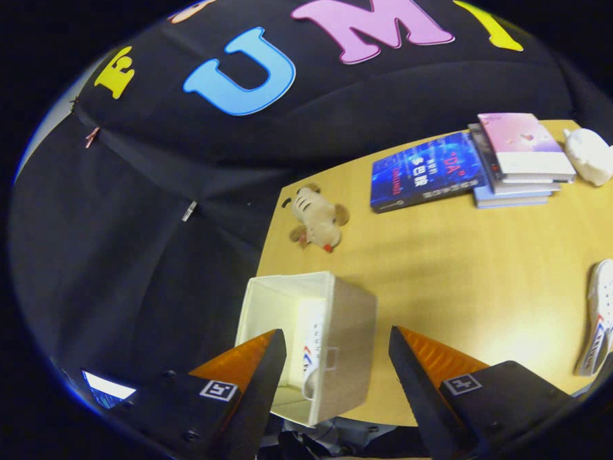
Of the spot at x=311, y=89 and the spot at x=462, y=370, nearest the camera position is the spot at x=462, y=370.
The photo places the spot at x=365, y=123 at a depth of 621 millimeters.
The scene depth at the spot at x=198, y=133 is 735 millimeters.
